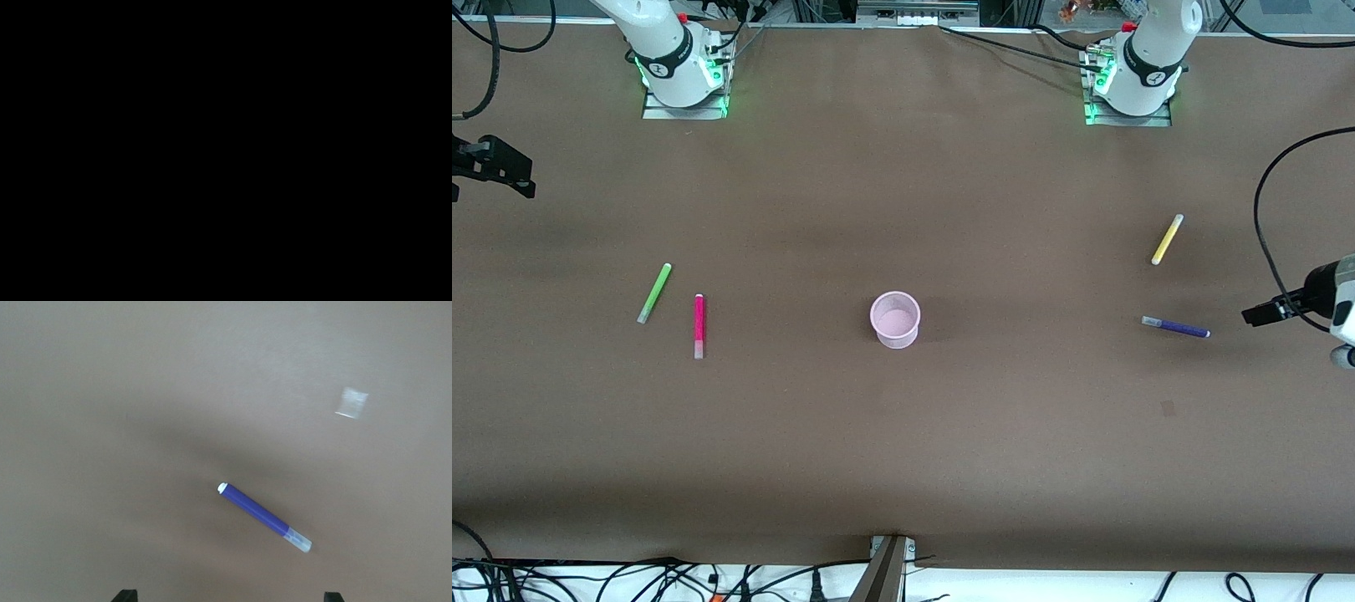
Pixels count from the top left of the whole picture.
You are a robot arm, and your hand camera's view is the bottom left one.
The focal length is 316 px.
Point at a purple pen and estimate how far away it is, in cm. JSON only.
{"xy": [264, 517], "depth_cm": 37.7}
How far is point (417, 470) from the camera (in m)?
0.36
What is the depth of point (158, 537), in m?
0.39
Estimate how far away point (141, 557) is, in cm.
40.1
